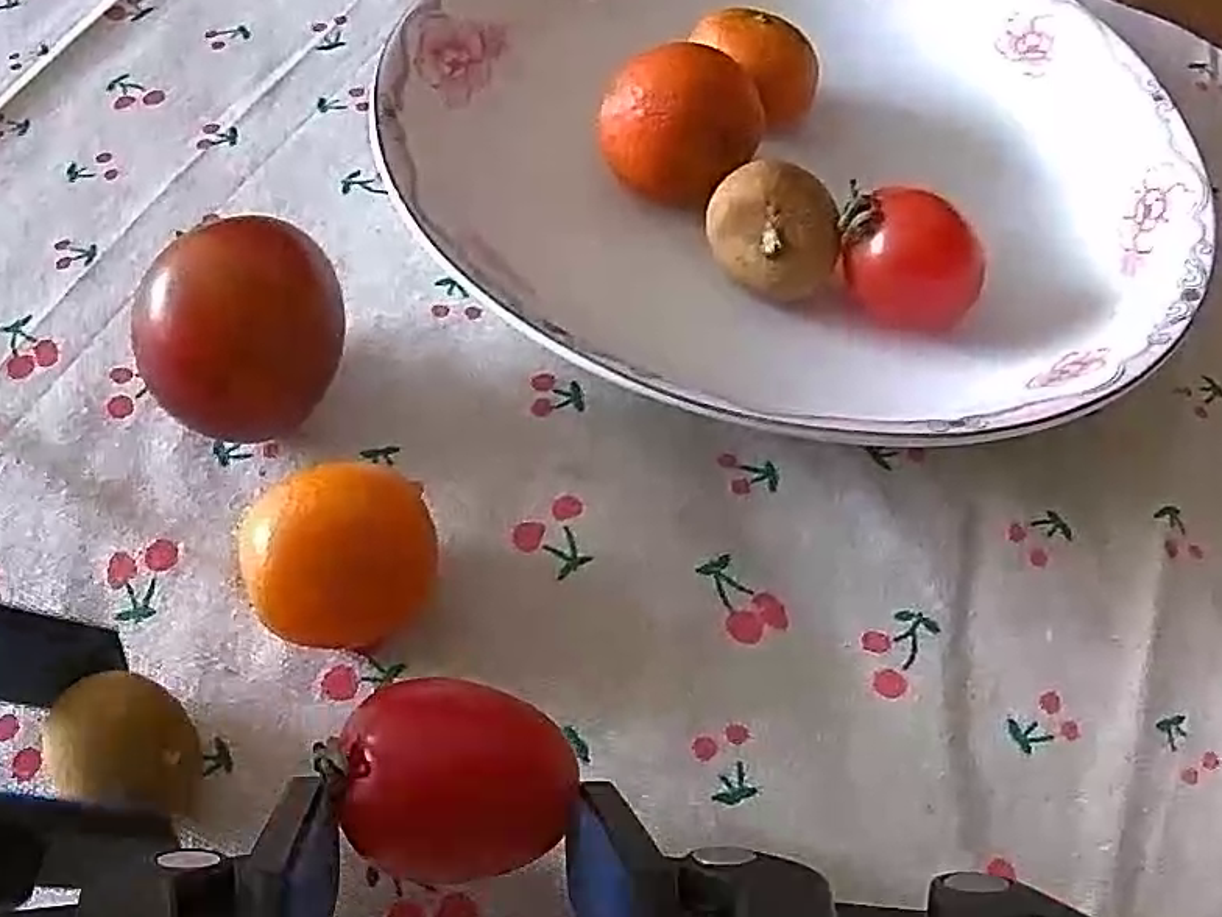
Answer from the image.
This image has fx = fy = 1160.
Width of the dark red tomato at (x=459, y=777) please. 2.9cm.
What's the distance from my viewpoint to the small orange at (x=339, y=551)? 18.5cm.
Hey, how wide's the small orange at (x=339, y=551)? 3.3cm.
